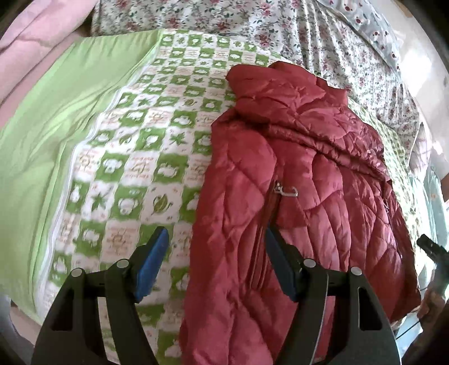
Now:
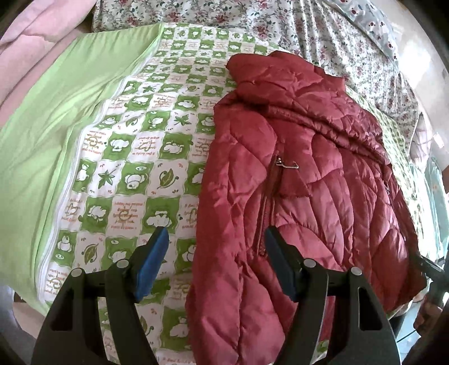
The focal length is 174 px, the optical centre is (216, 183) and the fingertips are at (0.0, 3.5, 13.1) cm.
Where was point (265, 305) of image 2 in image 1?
[255, 337]
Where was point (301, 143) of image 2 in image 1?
[301, 166]
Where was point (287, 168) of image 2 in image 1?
[285, 196]
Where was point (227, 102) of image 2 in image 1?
[225, 120]
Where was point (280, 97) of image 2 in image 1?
[282, 116]
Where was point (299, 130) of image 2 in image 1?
[300, 151]
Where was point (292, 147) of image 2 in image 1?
[292, 171]
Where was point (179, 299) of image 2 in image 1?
[173, 323]
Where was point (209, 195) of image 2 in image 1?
[203, 228]
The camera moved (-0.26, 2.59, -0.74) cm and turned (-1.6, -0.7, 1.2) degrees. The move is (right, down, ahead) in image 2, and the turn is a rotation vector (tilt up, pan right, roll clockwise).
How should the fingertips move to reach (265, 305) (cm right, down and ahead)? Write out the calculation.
Same point in image 1: (255, 337)
Lens distortion: too large to triangulate
Depth ≈ 10.5 cm
Right of the camera ≈ 3.8 cm
Down from the camera ≈ 9.3 cm
From the fingertips = (right, down, depth) − fingertips = (3.8, 9.3, 10.5) − (0.0, 3.5, 13.1) = (3.8, 5.8, -2.6) cm
Between the fingers? no
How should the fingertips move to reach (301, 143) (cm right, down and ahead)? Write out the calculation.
Same point in image 1: (301, 166)
Lens distortion: too large to triangulate
Depth ≈ 23.5 cm
Right of the camera ≈ 12.8 cm
Down from the camera ≈ -6.1 cm
From the fingertips = (right, down, depth) − fingertips = (12.8, -6.1, 23.5) − (0.0, 3.5, 13.1) = (12.8, -9.6, 10.4) cm
Between the fingers? no
